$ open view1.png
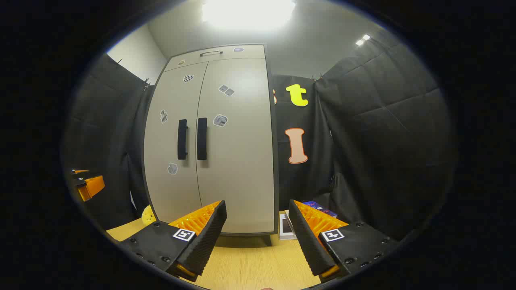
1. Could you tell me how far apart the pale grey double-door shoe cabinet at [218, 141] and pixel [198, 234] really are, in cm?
34.5 centimetres or so.
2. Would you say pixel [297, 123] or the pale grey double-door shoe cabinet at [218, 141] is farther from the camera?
Looks like pixel [297, 123].
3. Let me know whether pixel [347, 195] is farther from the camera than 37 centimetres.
yes
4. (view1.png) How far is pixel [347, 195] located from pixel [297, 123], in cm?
The distance is about 79.8 centimetres.
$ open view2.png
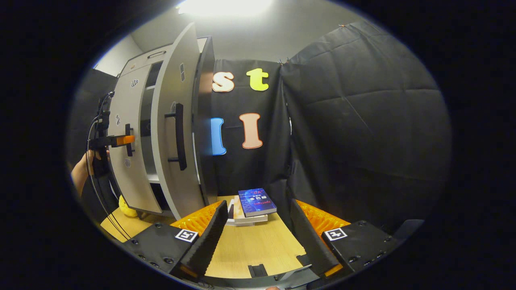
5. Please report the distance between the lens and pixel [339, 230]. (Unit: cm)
Roughly 6.0 centimetres.
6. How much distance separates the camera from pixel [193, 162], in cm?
Maybe 40.8 centimetres.
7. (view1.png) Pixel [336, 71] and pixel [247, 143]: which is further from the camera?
That's pixel [336, 71].
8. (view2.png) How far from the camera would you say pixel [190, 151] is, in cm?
Roughly 38.2 centimetres.
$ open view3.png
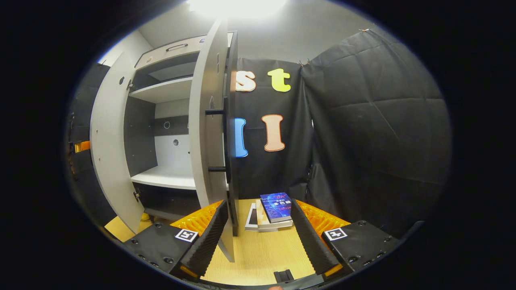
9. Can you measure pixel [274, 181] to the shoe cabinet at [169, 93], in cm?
It comes to 100.9 centimetres.
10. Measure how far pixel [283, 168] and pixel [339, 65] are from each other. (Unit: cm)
Looks like 99.1 centimetres.
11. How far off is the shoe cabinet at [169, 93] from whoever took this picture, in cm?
Roughly 45.0 centimetres.
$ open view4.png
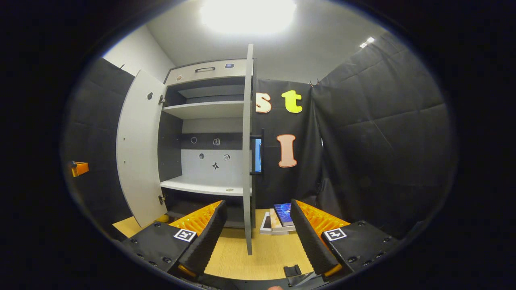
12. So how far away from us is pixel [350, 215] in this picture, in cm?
That's 65.8 centimetres.
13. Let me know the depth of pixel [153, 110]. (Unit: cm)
I'd say 46.3 centimetres.
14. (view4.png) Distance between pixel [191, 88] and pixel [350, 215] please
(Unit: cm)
approx 145.6 centimetres
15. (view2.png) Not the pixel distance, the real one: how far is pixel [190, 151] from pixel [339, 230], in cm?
About 43.1 centimetres, straight-line.
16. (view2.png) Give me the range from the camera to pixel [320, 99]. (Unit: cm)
About 64.6 centimetres.
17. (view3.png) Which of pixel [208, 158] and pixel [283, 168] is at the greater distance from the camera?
pixel [283, 168]
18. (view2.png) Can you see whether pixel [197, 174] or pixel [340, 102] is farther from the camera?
That's pixel [340, 102].
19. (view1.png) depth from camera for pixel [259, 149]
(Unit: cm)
Roughly 39.6 centimetres from the viewpoint.
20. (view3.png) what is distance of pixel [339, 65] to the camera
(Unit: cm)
I'd estimate 54.7 centimetres.
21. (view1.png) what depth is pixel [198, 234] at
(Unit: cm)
Looks like 6.8 centimetres.
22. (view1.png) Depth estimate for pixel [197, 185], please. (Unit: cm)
Estimated at 37.7 centimetres.
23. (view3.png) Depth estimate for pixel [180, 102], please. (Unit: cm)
I'd say 62.5 centimetres.
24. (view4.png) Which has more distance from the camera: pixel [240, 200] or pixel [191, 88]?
pixel [240, 200]
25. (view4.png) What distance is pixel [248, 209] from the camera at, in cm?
About 28.1 centimetres from the camera.
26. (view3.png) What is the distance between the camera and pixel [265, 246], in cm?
Around 42.1 centimetres.
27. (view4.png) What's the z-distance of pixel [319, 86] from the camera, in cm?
It's 104.7 centimetres away.
